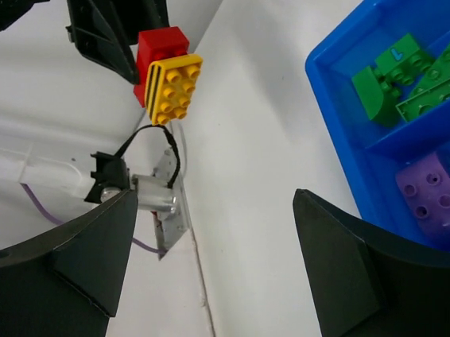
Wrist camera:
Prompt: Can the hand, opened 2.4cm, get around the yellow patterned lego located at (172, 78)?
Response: nope

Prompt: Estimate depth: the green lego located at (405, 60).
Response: around 24.2cm

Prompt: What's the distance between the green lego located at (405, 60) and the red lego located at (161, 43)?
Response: around 18.7cm

